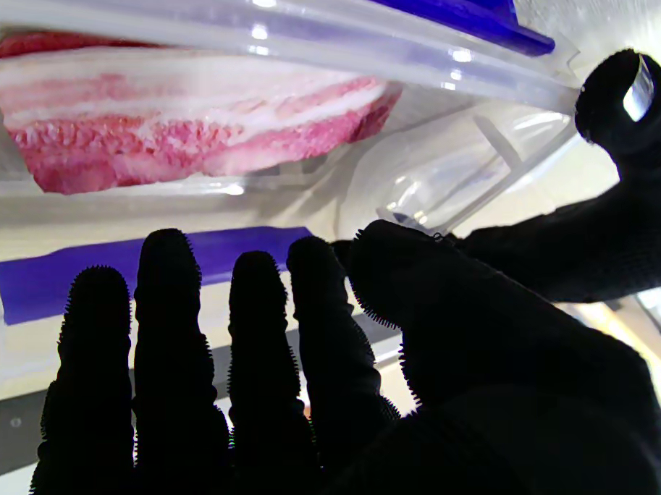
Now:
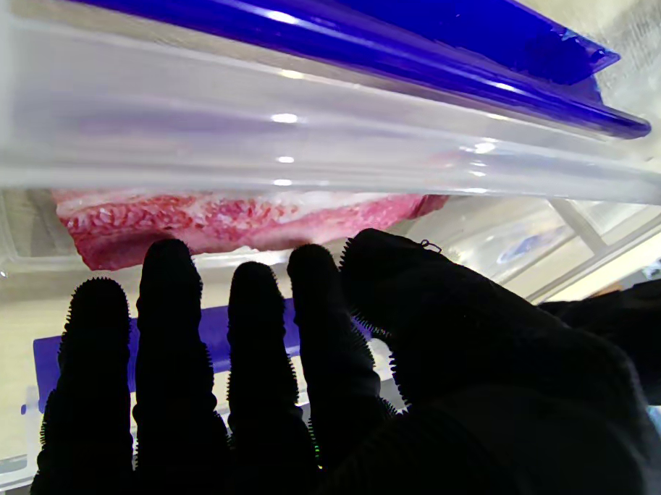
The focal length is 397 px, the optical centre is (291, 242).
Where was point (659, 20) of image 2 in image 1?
out of view
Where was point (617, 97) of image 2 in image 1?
[551, 23]
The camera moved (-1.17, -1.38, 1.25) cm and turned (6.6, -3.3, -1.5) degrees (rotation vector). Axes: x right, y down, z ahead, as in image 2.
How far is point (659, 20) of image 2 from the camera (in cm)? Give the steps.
In image 1: out of view, so can't triangulate
Depth: about 15.0 cm
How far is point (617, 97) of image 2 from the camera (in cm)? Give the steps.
In image 1: (551, 23)
Lens distortion: small
With the camera's turn undone = (551, 23) rotated by (-6.6, 3.3, 1.5) degrees = (575, 79)
Disparity in x = 575 - 617 = -42 px
Pixels from centre = 575 - 291 = 284 px
Depth = (focal length * move right - pixels from centre * move ahead) / disparity = (397 * (-1.17) - 284 * 1.25) / (-42) = (-464.49 - 355) / (-42) = -819.49 / (-42) = 19.5 cm
